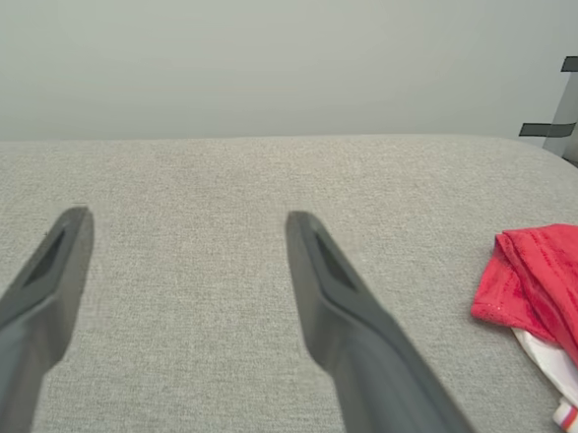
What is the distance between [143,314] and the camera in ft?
0.98

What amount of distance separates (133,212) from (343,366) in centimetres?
32.7

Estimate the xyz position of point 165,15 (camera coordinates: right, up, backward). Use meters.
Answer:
(-0.156, 0.263, -0.597)

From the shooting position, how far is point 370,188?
0.44m

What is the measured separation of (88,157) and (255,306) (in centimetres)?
25.1

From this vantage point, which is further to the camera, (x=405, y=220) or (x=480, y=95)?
(x=480, y=95)

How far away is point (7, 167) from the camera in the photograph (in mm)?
424

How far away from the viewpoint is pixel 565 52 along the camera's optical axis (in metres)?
0.66

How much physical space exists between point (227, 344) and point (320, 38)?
1.511ft

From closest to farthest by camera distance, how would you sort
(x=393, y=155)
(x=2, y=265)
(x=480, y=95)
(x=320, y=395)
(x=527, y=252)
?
(x=320, y=395) < (x=2, y=265) < (x=527, y=252) < (x=393, y=155) < (x=480, y=95)

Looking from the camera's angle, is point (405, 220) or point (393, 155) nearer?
point (405, 220)

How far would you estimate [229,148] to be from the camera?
497mm

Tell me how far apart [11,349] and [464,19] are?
66.5 cm

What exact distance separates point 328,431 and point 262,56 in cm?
49.8

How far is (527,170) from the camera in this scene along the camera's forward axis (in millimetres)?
506

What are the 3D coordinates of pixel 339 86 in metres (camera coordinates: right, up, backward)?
(0.066, 0.176, -0.674)

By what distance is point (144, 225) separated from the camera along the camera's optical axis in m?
0.37

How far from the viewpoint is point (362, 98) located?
27.04 inches

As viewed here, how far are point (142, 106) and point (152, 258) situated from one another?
40.7 centimetres

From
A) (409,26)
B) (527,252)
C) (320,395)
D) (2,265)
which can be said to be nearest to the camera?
(320,395)

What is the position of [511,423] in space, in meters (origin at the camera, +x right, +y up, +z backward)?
(0.110, -0.104, -0.283)

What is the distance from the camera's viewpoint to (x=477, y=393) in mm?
294

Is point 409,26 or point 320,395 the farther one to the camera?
point 409,26
